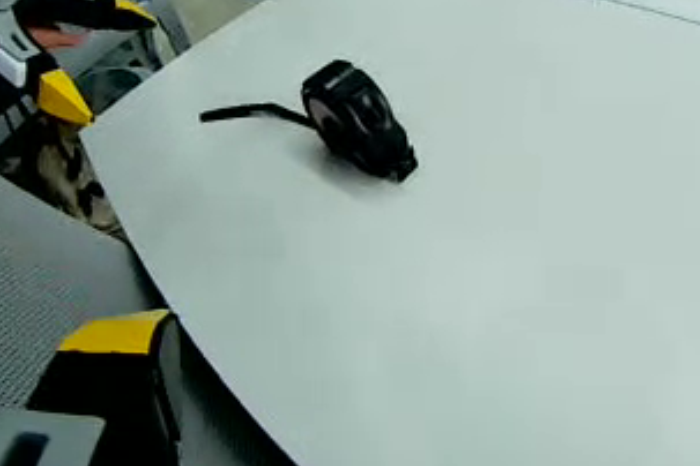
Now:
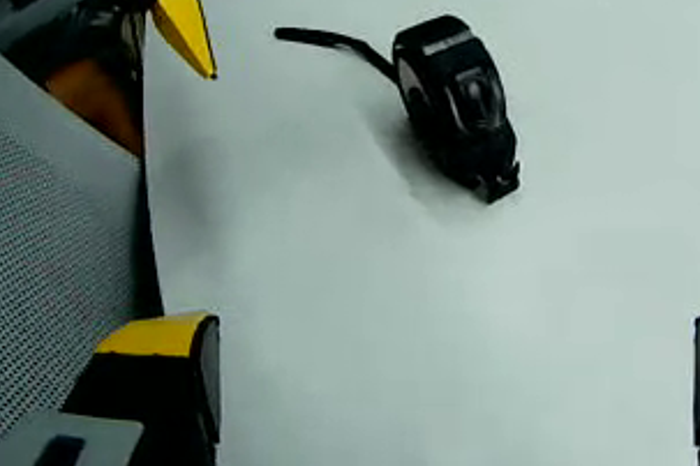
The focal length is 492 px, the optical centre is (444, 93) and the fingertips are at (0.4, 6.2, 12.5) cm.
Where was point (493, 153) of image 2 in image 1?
[392, 146]
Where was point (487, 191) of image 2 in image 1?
[396, 173]
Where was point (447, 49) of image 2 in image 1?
[341, 81]
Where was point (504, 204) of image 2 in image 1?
[412, 179]
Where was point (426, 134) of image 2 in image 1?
[342, 149]
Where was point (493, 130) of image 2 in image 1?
[387, 129]
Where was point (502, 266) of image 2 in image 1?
[423, 219]
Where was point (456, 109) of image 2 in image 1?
[358, 119]
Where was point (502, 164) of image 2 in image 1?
[401, 152]
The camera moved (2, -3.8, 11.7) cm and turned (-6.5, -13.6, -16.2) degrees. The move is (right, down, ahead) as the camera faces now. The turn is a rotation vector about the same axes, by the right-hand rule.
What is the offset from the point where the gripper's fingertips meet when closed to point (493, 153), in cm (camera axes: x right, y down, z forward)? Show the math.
Match in image 1: (392, 146)
Lens distortion: small
Without the rotation = (392, 146) rotated by (6.5, 13.6, 16.2) degrees = (503, 90)
Parallax in y = 90 - 153 = -63 px
Pixels from centre = 90 - 93 = -3 px
Depth = (focal length · move down - pixels from centre · move ahead) / parallax = (492 · (-3.8) - (-3) · 11.7) / (-63) = (-1869.6 - (-35.1)) / (-63) = -1834.5 / (-63) = 29.1 cm
Right of the camera = (x - centre x) · depth / focal length = (493 - 444) · 29.1 / 492 = 2.9 cm
Down from the camera = (y - centre y) · depth / focal length = (153 - 93) · 29.1 / 492 = 3.5 cm
Offset = (right, down, depth) - fingertips = (2.9, 3.5, 29.1) - (0.4, 6.2, 12.5) = (2.5, -2.7, 16.6) cm
Is that point where the fingertips would close? no
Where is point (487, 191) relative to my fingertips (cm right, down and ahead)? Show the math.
Match in image 1: (396, 173)
Lens distortion: small
Without the rotation = (396, 173) rotated by (6.5, 13.6, 16.2) degrees = (499, 117)
Parallax in y = 117 - 191 = -74 px
Pixels from centre = 117 - 93 = 24 px
Depth = (focal length · move down - pixels from centre · move ahead) / parallax = (492 · (-3.8) - 24 · 11.7) / (-74) = (-1869.6 - 280.8) / (-74) = -2150.4 / (-74) = 29.1 cm
Right of the camera = (x - centre x) · depth / focal length = (487 - 444) · 29.1 / 492 = 2.5 cm
Down from the camera = (y - centre y) · depth / focal length = (191 - 93) · 29.1 / 492 = 5.8 cm
Offset = (right, down, depth) - fingertips = (2.5, 5.8, 29.1) - (0.4, 6.2, 12.5) = (2.1, -0.4, 16.6) cm
Is that point where the fingertips would close? no
